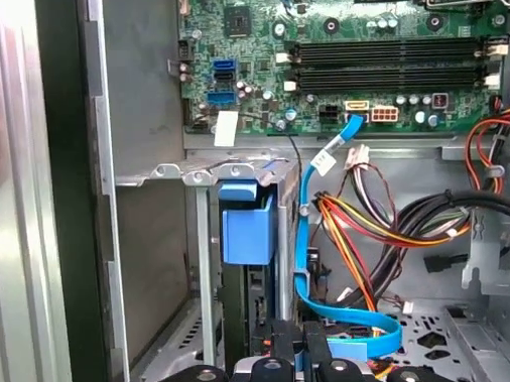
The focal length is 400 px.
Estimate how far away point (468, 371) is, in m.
0.25
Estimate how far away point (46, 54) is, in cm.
17.0
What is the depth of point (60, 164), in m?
0.18
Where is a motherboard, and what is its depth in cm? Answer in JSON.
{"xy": [306, 32], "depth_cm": 30.4}
